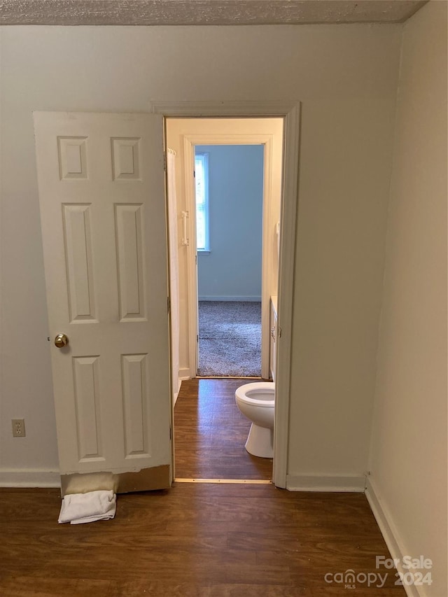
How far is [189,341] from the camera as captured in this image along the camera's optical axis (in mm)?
3918

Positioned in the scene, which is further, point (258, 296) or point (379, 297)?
point (258, 296)

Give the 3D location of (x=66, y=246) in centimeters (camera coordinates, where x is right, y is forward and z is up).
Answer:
(-78, 209, 26)

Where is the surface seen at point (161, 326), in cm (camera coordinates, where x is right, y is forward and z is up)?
(-33, 221, -15)

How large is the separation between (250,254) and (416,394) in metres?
5.09

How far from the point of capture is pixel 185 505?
2301mm

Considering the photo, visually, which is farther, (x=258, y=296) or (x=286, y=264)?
(x=258, y=296)

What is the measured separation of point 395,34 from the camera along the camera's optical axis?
6.41 ft

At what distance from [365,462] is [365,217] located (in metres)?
1.36

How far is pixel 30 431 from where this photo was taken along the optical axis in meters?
2.41

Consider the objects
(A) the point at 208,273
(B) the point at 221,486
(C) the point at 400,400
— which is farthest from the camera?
(A) the point at 208,273

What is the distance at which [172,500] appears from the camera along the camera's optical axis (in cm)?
234

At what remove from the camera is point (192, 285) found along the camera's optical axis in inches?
151

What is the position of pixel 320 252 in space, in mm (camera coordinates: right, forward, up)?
(493, 2174, 237)

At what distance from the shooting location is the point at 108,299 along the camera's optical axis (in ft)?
7.09

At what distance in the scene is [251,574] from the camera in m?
1.87

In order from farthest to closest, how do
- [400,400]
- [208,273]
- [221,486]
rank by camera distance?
[208,273] → [221,486] → [400,400]

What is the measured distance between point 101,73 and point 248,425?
243cm

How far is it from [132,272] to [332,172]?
3.64 feet

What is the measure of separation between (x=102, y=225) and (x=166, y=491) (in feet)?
4.99

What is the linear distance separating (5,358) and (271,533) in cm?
167

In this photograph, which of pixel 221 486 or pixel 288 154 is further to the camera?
pixel 221 486

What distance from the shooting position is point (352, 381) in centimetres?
231
